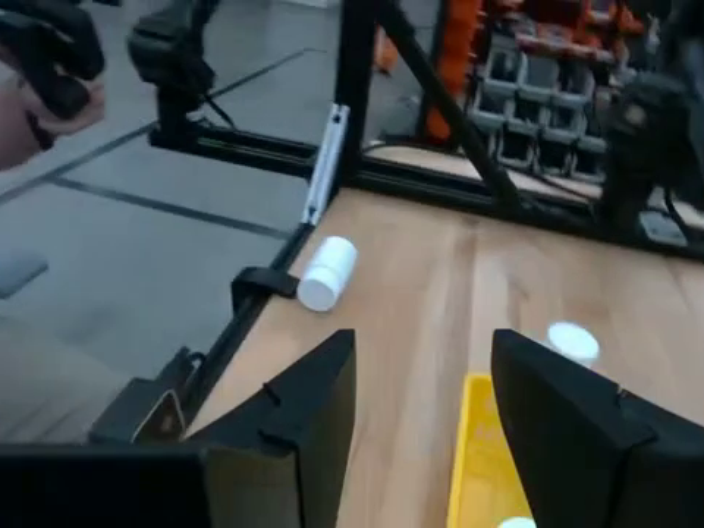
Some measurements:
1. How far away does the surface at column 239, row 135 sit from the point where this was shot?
It's roughly 68.3cm from the lens.
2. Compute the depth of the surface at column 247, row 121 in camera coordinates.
296.1cm or so.
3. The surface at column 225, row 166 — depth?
It's 252.8cm away.
